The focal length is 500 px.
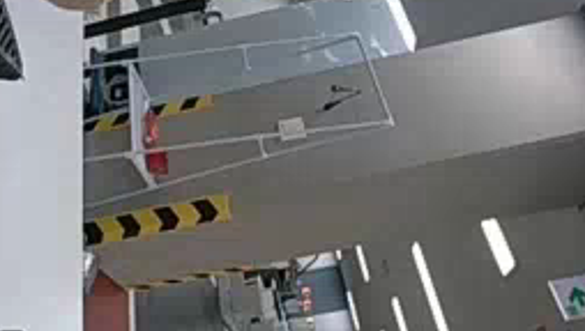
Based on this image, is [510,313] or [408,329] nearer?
[510,313]

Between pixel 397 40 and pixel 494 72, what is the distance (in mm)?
509

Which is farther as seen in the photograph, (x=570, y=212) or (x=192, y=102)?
(x=570, y=212)

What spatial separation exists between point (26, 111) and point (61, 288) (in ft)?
0.585

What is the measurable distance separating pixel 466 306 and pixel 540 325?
1560mm

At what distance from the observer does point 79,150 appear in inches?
22.65

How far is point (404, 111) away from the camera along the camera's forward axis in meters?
2.489

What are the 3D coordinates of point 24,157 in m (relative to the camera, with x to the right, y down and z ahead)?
(-0.252, -0.008, 0.441)

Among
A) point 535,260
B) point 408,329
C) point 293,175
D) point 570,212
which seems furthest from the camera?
point 408,329

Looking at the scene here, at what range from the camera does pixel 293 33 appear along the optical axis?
2.861 metres

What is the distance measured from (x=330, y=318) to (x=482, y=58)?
38.813 feet

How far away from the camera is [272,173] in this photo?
2.373m

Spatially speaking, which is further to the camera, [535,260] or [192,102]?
[535,260]

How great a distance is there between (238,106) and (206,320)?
3.736m

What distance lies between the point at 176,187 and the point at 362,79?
3.542 ft

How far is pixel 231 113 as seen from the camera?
2591 mm

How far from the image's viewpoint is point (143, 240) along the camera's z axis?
96.14 inches

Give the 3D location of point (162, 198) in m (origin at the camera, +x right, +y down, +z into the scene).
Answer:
(-0.628, 0.160, 2.342)

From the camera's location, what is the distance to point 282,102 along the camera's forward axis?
8.536 ft

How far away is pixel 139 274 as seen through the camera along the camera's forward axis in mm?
2762

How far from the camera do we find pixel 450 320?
598.5 cm

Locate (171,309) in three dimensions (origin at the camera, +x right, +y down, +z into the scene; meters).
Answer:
(-1.030, 1.226, 4.090)

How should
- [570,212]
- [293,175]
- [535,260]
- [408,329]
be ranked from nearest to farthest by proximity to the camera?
[293,175] → [570,212] → [535,260] → [408,329]
